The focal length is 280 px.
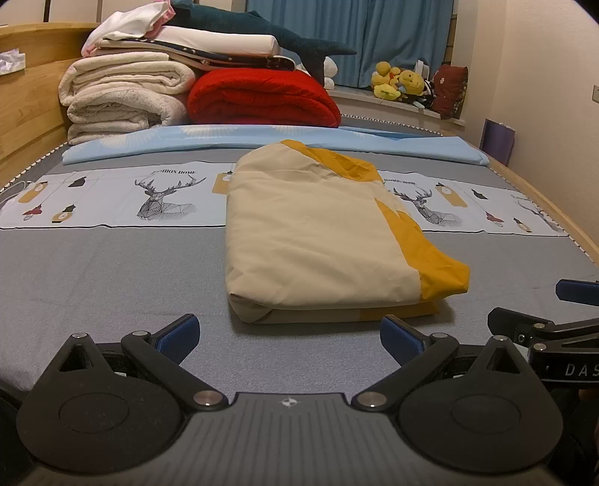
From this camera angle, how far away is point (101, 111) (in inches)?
30.87

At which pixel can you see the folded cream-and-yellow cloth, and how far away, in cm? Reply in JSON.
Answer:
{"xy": [321, 239], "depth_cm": 32.8}

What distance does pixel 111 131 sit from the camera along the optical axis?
83.0 cm

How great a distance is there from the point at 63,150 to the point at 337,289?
1.212 meters

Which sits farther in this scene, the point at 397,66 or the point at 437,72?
the point at 397,66

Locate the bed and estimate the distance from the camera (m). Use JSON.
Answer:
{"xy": [112, 269], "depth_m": 0.358}

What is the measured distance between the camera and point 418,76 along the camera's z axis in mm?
1328

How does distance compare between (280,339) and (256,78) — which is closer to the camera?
(280,339)

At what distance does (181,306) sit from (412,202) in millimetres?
561

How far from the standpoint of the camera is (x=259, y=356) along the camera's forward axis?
0.924 feet

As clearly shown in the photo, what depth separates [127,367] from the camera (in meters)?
0.077

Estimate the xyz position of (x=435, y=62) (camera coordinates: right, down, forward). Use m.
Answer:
(1.189, -1.550, 1.671)

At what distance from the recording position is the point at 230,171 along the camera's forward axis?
667 mm

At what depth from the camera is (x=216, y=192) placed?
0.570 m

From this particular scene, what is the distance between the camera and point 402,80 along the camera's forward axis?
135.7 centimetres

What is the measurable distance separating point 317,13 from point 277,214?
2087 mm

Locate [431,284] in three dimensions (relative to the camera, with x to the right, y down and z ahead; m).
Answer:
(0.165, 0.041, 0.297)

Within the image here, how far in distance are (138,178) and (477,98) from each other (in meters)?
1.859

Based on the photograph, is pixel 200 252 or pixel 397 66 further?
pixel 397 66
